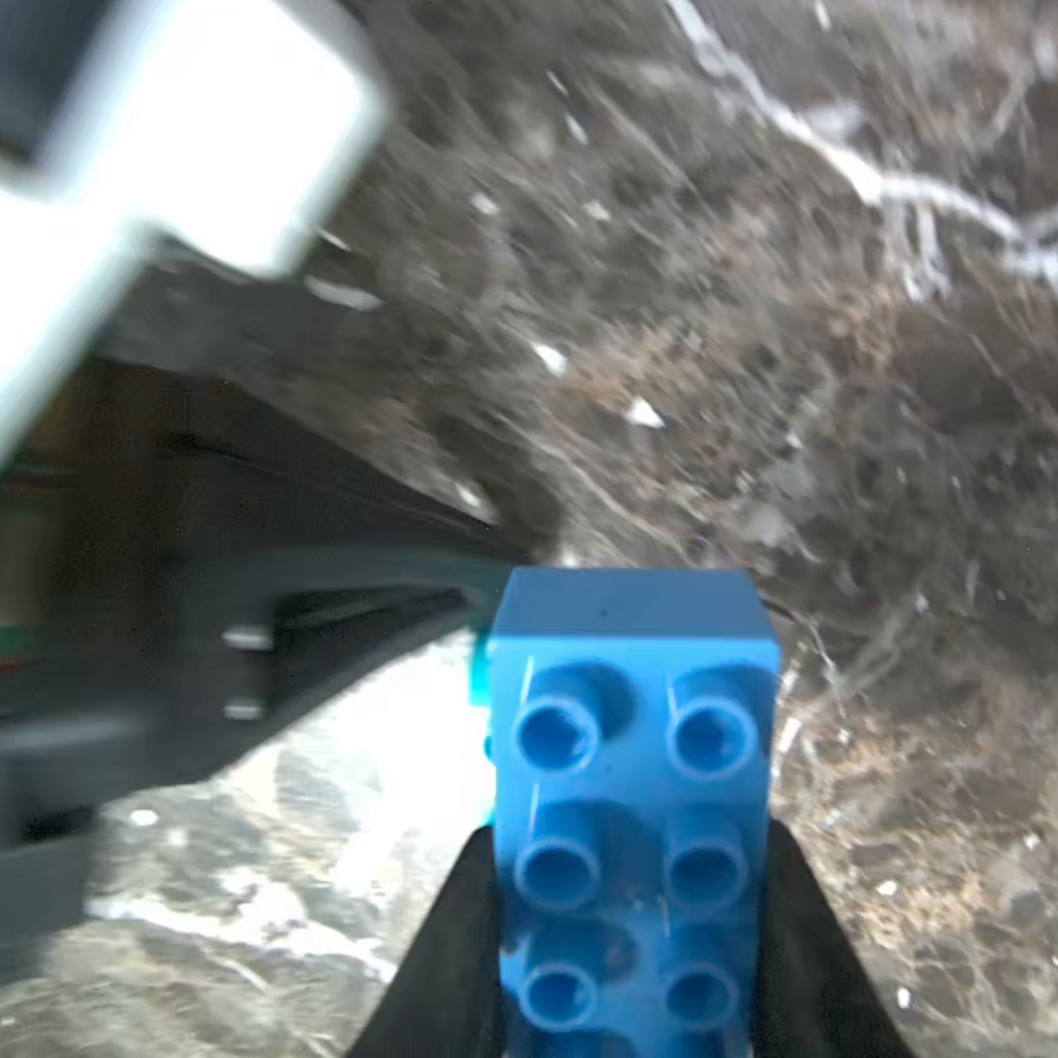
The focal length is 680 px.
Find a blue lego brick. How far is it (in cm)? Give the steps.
Position in the image: (637, 662)
Edges: (495, 813), (767, 813)
Span in the image = 767 - 495 = 272 px
Physical span: about 3.1 cm
Depth = focal length * physical span / span in the image = 680 * 3.1 / 272 = 7.8 cm
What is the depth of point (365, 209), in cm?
17.9
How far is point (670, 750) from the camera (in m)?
0.07
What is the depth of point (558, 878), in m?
0.08
